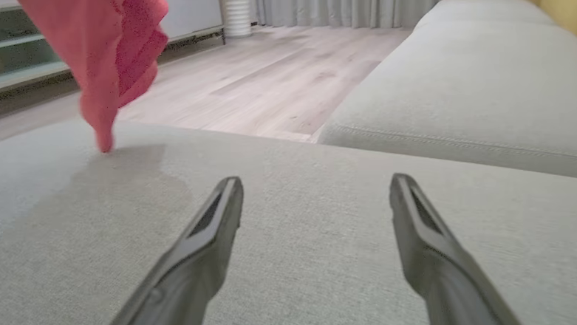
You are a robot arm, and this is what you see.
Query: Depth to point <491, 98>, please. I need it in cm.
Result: 56.9 centimeters
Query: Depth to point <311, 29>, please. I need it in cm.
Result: 360.5 centimeters
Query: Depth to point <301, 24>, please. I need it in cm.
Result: 389.3 centimeters
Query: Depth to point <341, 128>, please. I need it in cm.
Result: 59.5 centimeters
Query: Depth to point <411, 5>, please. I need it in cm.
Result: 334.3 centimeters
